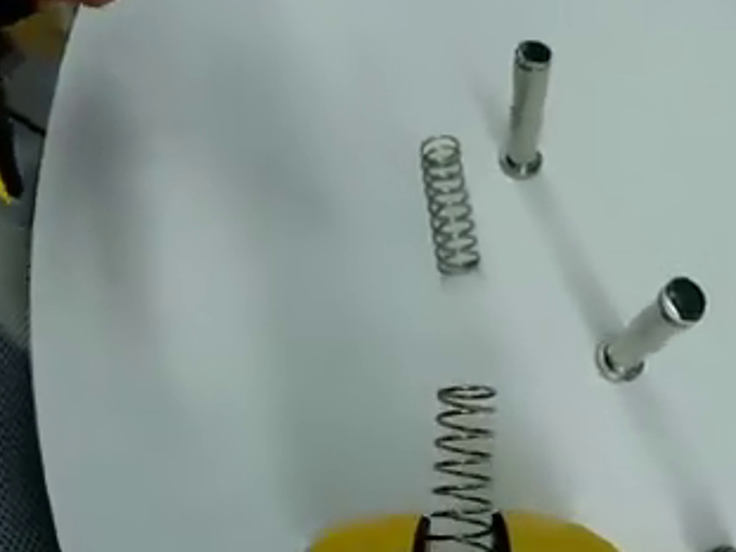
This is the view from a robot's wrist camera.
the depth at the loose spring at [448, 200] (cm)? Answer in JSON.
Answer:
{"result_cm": 18.6}
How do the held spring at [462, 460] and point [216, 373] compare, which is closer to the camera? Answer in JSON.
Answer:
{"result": "held spring at [462, 460]"}
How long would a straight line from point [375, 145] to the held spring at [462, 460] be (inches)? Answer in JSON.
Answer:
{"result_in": 5.1}
